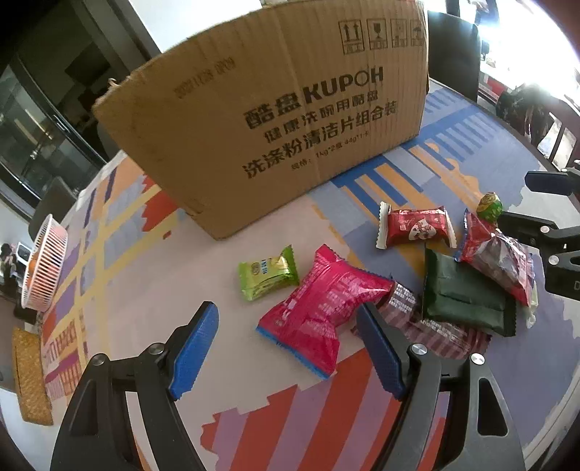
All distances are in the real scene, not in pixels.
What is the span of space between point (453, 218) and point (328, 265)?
4.50 inches

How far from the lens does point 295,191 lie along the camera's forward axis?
0.175m

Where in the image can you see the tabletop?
(127, 290)

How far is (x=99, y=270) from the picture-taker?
0.237 meters

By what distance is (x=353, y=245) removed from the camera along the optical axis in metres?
0.157

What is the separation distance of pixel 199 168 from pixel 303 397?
0.158 meters

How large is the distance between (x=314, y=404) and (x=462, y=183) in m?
0.215

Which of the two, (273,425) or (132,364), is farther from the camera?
(273,425)

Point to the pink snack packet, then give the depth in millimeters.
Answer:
(319,312), 116 millimeters

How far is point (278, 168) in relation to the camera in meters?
0.148

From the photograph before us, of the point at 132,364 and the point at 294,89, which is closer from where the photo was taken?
the point at 132,364

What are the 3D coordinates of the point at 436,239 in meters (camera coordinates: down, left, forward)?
(-0.005, -0.107, 0.133)

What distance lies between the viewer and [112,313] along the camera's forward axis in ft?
0.642

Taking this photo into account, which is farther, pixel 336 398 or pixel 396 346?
pixel 336 398

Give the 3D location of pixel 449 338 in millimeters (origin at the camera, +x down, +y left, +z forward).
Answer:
(57, -101, 104)

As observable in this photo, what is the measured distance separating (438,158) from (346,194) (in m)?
0.107

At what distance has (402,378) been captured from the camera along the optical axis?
0.059 metres

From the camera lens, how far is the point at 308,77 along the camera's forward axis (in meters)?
0.098

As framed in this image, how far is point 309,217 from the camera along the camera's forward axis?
6.97 inches
